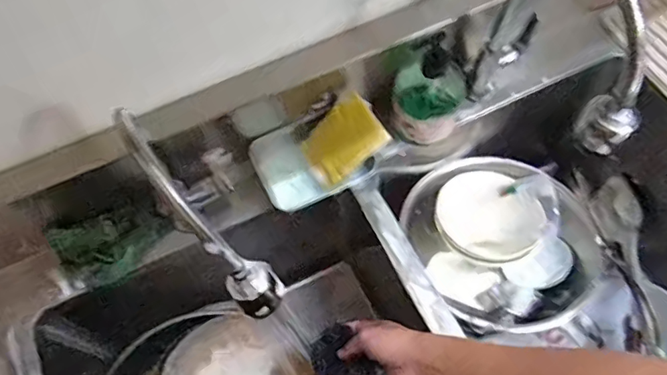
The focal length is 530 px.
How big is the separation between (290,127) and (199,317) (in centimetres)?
29.5

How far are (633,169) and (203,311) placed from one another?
0.671 meters

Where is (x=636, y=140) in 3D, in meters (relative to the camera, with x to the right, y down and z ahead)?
(0.445, -0.069, 0.782)

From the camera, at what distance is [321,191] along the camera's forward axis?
0.645 m

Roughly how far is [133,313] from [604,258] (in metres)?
0.643

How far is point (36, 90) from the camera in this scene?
79.6 cm

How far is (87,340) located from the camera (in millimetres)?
672

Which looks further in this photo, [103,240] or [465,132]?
[465,132]

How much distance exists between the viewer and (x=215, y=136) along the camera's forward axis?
0.657 m

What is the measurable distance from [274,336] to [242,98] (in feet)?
1.219

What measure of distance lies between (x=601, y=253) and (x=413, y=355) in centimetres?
37.2

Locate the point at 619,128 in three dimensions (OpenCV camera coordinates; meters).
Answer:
(0.261, -0.054, 0.487)

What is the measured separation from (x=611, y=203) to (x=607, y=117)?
435mm

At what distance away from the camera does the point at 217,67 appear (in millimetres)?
832

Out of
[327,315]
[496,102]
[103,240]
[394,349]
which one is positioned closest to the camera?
[394,349]

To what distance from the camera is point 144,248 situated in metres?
0.633

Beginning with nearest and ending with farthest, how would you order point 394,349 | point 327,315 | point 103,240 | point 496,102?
point 394,349 → point 103,240 → point 496,102 → point 327,315

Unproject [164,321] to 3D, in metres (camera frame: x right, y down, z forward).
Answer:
(-0.228, 0.180, 0.718)

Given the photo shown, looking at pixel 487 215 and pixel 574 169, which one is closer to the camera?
pixel 487 215

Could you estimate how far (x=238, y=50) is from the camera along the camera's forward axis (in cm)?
81.7

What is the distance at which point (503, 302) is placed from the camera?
709mm

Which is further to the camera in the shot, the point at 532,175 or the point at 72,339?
the point at 532,175

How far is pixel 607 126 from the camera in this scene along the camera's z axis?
0.484 meters
